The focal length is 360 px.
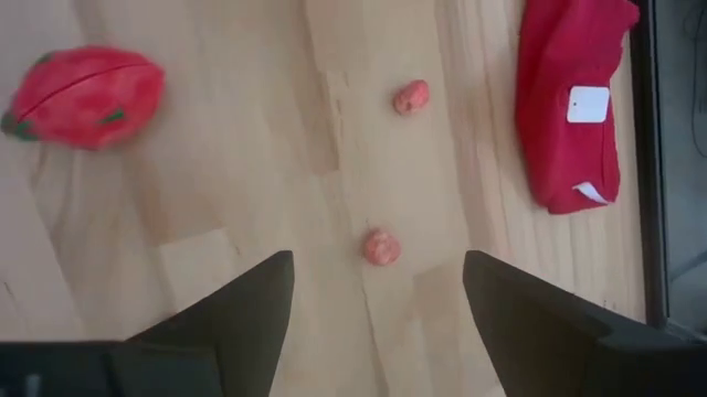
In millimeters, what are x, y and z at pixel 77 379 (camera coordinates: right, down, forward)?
(-27, 18, 35)

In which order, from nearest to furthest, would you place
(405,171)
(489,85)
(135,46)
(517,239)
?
1. (135,46)
2. (405,171)
3. (489,85)
4. (517,239)

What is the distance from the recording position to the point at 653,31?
0.40 meters

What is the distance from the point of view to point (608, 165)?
0.39 m

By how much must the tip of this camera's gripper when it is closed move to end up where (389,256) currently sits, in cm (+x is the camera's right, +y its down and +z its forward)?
(2.0, 2.4, 17.0)

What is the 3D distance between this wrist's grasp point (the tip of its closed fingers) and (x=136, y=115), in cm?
15.9

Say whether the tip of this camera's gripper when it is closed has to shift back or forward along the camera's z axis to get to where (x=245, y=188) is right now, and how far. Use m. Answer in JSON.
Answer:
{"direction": "forward", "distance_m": 0.139}

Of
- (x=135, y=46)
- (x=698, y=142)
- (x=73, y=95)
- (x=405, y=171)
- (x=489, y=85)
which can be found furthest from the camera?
(x=698, y=142)

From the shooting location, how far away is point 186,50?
0.23m

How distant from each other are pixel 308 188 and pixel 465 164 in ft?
0.49

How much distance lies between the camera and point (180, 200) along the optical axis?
23.2cm

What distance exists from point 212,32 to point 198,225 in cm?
12.7

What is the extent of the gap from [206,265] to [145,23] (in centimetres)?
15.6

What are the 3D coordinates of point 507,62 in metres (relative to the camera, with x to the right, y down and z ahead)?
(0.150, -0.132, 0.337)

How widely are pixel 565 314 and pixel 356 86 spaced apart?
0.24 m

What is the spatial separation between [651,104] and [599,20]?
0.499ft

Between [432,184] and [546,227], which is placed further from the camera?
[546,227]

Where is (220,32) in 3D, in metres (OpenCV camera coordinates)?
(-0.085, -0.111, 0.232)

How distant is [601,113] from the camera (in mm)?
373

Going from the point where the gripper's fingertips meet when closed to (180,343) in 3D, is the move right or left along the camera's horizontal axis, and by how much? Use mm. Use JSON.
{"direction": "left", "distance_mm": 37}

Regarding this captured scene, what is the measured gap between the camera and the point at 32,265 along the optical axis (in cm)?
20.3

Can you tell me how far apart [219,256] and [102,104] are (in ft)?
0.38

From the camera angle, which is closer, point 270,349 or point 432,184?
point 270,349

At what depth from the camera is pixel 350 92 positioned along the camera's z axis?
0.27 metres

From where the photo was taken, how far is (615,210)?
0.43m

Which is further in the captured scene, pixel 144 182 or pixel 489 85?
pixel 489 85

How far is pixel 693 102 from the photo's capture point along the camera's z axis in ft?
1.42
